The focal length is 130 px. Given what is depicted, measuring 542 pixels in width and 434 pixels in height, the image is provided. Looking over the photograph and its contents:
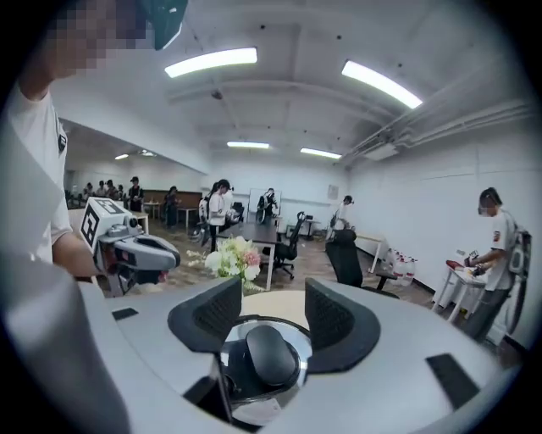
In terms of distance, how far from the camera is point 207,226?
2090mm

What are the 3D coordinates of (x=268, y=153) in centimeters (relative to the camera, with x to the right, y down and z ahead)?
(-20.2, -258.8, 490.6)

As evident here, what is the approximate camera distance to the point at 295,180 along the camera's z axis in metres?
5.065

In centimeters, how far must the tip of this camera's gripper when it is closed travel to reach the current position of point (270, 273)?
176.5

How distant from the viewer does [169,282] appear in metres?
1.435

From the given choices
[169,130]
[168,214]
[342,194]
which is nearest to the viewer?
[169,130]

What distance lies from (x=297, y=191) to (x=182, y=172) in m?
5.173

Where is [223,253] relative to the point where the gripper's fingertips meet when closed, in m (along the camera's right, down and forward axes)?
(-0.138, 0.055, 0.244)

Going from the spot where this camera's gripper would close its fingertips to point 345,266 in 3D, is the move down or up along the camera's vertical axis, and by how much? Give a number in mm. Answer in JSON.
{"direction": "down", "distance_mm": 490}

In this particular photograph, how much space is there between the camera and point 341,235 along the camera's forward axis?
4.309 ft

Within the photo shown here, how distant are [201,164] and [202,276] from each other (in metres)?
4.062

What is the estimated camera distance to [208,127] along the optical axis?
350.9cm

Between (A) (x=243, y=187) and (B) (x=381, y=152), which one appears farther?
(A) (x=243, y=187)

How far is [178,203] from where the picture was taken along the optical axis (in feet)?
14.693

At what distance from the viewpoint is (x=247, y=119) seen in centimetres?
318.7

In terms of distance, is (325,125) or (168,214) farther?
(168,214)

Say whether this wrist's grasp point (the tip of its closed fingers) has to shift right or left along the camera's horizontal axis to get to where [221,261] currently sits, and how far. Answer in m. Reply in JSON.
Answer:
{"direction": "left", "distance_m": 0.135}

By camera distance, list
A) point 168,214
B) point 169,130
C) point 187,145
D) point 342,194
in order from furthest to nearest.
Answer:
point 342,194 > point 168,214 > point 187,145 > point 169,130

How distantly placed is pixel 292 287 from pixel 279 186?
4006mm

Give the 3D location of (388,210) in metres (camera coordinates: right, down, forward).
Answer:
(3.213, -0.152, 2.834)

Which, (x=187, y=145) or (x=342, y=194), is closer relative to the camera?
(x=187, y=145)

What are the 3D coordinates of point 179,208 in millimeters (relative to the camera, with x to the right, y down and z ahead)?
(-3840, -331, 4578)

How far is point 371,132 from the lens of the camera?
273.5 cm

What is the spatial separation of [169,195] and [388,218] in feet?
23.586

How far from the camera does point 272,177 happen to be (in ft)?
16.566

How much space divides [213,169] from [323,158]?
465.5 cm

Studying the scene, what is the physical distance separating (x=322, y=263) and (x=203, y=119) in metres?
5.257
